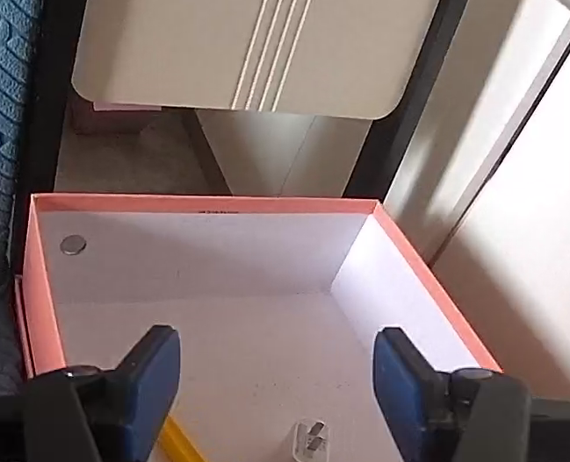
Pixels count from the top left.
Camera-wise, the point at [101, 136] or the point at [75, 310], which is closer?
the point at [75, 310]
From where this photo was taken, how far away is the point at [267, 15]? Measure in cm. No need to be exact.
about 47 centimetres
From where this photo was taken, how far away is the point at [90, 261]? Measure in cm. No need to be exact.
about 51 centimetres
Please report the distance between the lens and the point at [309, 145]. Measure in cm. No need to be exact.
about 105 centimetres
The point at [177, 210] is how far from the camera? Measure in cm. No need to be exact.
about 51 centimetres
